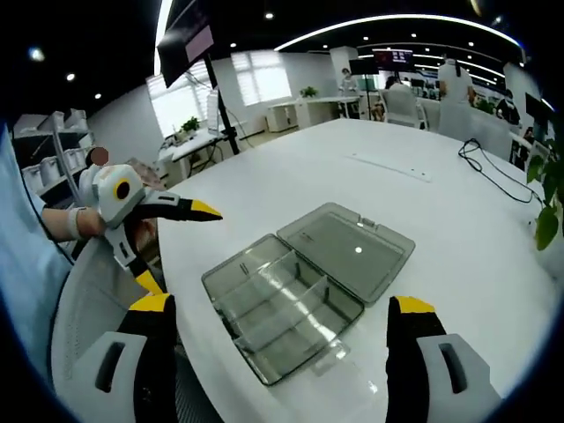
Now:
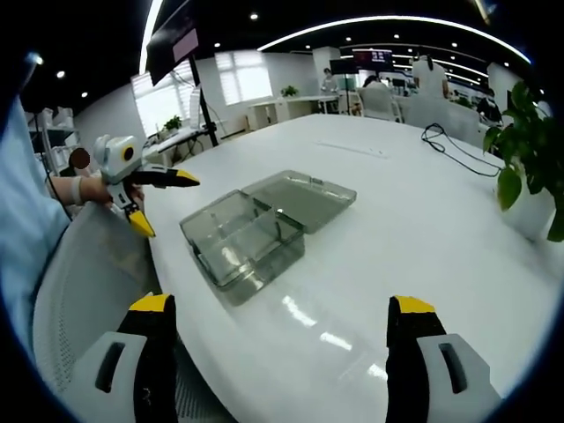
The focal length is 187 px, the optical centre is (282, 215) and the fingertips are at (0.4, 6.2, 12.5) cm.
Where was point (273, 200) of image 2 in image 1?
[318, 250]
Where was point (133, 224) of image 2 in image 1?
[142, 288]
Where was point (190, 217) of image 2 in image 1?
[215, 269]
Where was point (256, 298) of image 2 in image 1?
[301, 374]
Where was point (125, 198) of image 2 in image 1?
[128, 249]
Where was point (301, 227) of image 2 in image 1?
[361, 305]
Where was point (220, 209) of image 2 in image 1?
[251, 258]
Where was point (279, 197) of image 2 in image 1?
[325, 244]
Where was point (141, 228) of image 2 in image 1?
[150, 292]
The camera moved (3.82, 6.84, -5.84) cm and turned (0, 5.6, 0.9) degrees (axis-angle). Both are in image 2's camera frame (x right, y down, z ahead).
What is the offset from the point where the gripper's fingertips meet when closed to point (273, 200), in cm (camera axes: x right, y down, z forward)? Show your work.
Same point in image 1: (318, 250)
Lens distortion: small
With the camera's turn undone = (318, 250) rotated by (0, -5.6, -0.9) degrees = (300, 249)
Disparity in y = 249 - 200 = 49 px
Pixels from centre = 249 - 215 = 34 px
Depth = (focal length * move down - pixels from centre * move ahead) / disparity = (187 * 6.84 - 34 * (-5.84)) / 49 = (1279.08 - (-198.56)) / 49 = 1477.64 / 49 = 30.2 cm
Right of the camera = (x - centre x) * depth / focal length = (273 - 282) * 30.2 / 187 = -1.5 cm
Down from the camera = (y - centre y) * depth / focal length = (200 - 215) * 30.2 / 187 = -2.4 cm
From the fingertips = (right, down, depth) - fingertips = (-1.5, -2.4, 30.2) - (0.4, 6.2, 12.5) = (-1.9, -8.6, 17.7) cm
Would the fingertips close on that exact spot? no
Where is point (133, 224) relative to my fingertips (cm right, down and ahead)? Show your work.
Same point in image 1: (142, 288)
Lens distortion: too large to triangulate
Estimated depth ~ 19.8 cm
Right of the camera ~ -20.7 cm
Down from the camera ~ 1.2 cm
From the fingertips = (right, down, depth) - fingertips = (-20.7, 1.2, 19.8) - (0.4, 6.2, 12.5) = (-21.1, -5.0, 7.3) cm
Would the fingertips close on that exact spot? no
